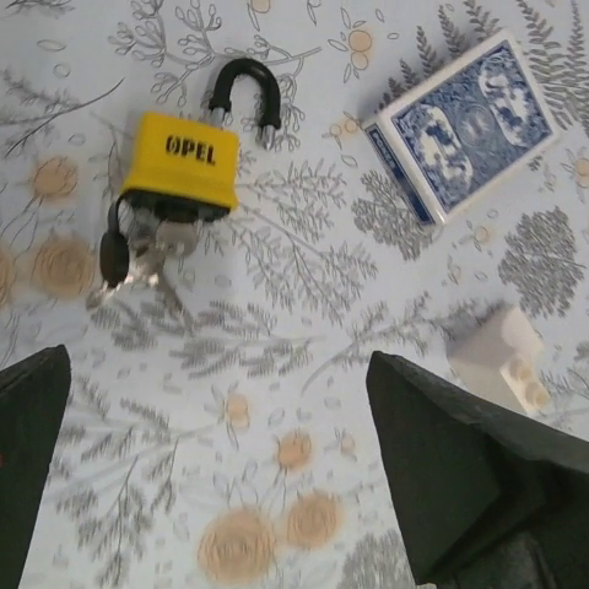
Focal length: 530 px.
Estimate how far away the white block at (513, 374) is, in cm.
26.2
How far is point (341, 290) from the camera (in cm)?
26.8
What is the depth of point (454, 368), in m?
0.28
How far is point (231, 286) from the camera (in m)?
0.25
